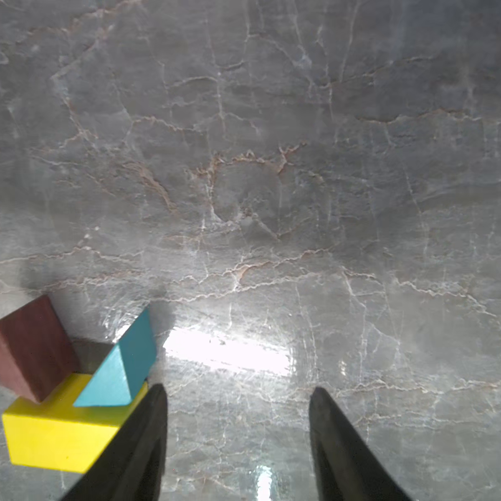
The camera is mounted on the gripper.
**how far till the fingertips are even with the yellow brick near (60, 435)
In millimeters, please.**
The yellow brick near (60, 435) is 17 mm ahead.

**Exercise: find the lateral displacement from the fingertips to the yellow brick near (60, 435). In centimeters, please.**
Something like 8.2 cm left.

